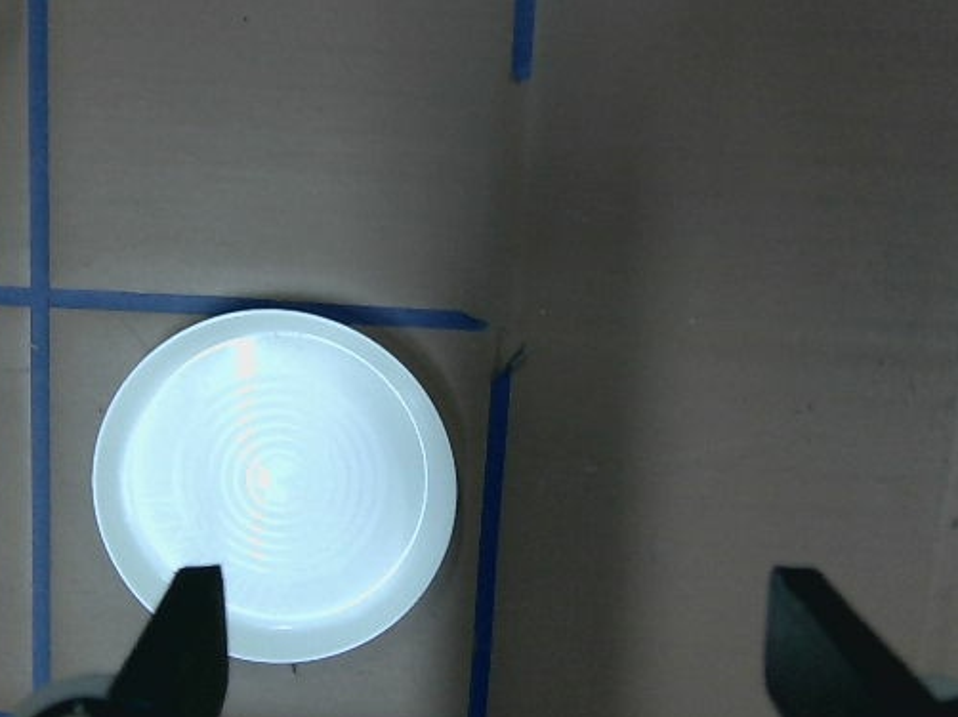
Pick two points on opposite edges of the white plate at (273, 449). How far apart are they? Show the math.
Real size ≈ 18.8 cm
Opposite edges: (116, 394), (435, 571)
Size in the image = sqrt((435 - 116)^2 + (571 - 394)^2) = 365 px
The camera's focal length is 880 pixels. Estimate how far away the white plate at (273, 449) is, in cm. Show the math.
Distance from the camera = focal length * real size / size in the image = 880 * 18.8 / 365 = 45.3 cm
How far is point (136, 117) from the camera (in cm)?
44.2
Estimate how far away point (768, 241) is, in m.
0.44
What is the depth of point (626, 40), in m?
0.43
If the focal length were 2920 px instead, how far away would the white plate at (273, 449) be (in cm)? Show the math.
Distance from the camera = focal length * real size / size in the image = 2920 * 18.8 / 365 = 150.4 cm
